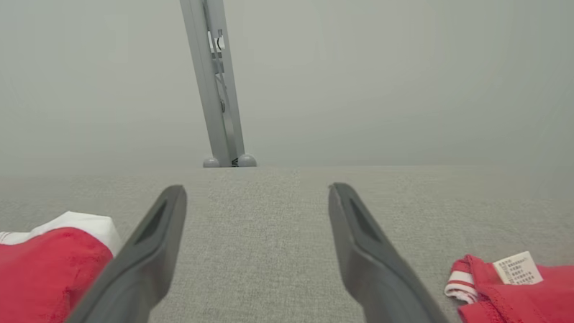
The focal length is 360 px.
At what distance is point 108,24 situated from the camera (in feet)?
2.141

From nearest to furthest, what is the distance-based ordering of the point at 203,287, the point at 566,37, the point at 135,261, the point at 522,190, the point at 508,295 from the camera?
the point at 135,261 < the point at 508,295 < the point at 203,287 < the point at 522,190 < the point at 566,37

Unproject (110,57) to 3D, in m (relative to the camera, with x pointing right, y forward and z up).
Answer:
(-0.356, 0.685, 0.210)

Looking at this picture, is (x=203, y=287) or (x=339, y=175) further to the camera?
(x=339, y=175)

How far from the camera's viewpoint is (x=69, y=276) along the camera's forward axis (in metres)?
0.203

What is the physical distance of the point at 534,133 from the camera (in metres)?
0.672

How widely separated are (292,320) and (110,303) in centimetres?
19.4

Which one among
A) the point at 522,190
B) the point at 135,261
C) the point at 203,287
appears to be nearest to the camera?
the point at 135,261

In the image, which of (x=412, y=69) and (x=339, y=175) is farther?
(x=412, y=69)

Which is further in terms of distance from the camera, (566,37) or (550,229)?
(566,37)

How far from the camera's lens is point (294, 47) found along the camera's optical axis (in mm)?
647

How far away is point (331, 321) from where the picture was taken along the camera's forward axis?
0.236m

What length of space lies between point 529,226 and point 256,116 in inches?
20.05

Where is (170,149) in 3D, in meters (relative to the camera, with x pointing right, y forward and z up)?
(-0.262, 0.776, 0.026)

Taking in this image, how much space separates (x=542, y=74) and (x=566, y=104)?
73 millimetres

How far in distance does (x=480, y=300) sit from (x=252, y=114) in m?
0.561

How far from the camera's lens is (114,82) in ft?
2.327

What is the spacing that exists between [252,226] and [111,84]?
55.5 cm

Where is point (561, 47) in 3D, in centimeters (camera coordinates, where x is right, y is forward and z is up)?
(43.5, 59.8, 18.1)

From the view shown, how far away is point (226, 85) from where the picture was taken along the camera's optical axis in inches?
27.54

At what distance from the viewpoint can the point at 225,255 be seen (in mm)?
298

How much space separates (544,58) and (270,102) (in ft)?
1.524

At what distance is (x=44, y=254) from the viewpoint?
0.209m
